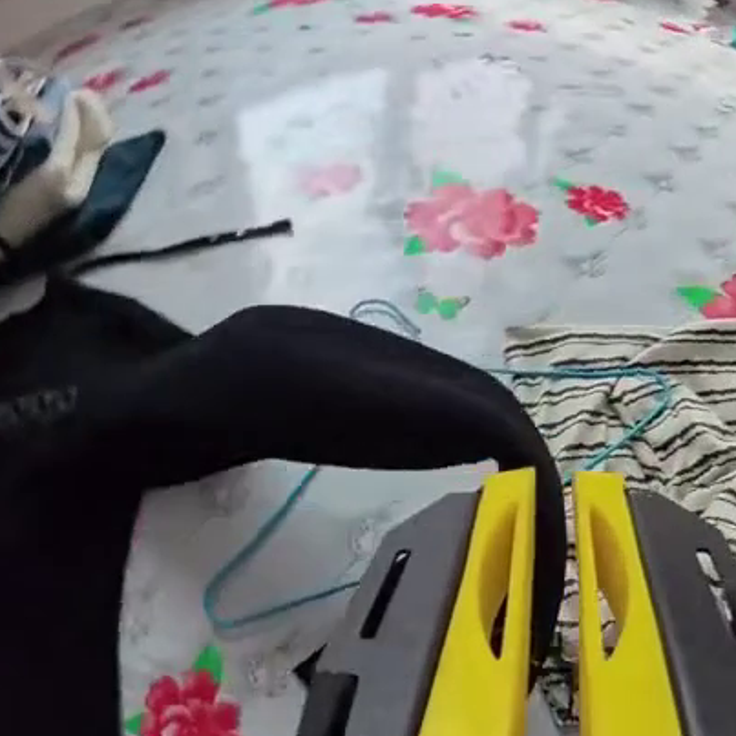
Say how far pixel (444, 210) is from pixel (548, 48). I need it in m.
I get 0.62 meters.
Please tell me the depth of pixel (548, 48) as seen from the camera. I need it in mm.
That's 917 millimeters.
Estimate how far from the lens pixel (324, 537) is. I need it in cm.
Around 39 centimeters.
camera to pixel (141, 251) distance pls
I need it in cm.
About 63 centimeters from the camera.
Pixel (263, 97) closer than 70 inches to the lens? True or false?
true
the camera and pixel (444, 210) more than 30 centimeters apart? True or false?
true
